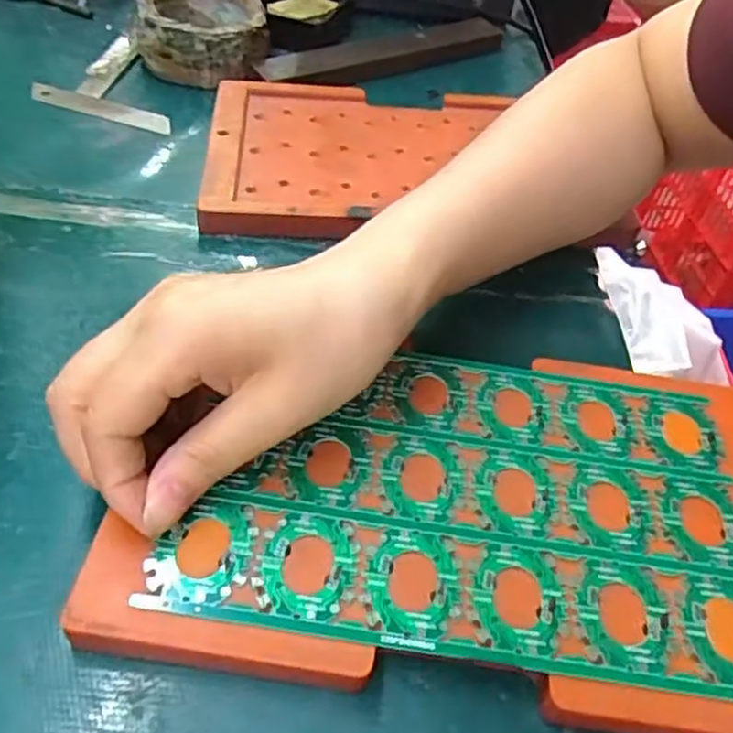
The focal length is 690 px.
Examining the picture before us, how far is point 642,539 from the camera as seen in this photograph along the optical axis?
0.247 metres

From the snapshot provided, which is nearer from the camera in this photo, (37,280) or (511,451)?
(511,451)

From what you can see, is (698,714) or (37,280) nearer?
(698,714)

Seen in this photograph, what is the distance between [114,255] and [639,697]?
285 mm

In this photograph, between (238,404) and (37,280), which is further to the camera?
(37,280)

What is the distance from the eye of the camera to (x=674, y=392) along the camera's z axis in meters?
0.294

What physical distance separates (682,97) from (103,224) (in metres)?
0.290

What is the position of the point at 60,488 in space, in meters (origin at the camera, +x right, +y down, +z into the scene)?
(-0.111, 0.043, 0.259)

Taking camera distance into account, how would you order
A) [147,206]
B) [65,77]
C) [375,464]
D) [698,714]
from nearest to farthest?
[698,714] < [375,464] < [147,206] < [65,77]

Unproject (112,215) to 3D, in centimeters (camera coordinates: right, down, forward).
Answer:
(-13.2, -7.9, 36.0)

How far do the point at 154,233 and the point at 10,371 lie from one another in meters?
0.101

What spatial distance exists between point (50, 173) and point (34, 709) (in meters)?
0.275

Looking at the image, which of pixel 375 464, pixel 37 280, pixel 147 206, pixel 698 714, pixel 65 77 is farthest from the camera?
pixel 65 77

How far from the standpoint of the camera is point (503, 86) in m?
0.553

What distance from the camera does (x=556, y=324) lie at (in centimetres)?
33.9

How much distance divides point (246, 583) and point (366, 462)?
0.060 metres

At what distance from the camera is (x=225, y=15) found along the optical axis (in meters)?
0.491

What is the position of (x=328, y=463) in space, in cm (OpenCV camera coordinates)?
(-1.3, 3.5, 25.8)

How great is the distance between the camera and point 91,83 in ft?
1.440

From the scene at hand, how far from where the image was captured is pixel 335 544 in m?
0.237

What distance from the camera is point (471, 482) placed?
0.841ft

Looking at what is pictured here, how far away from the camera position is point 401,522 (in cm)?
24.3

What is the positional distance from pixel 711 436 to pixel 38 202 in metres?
0.339
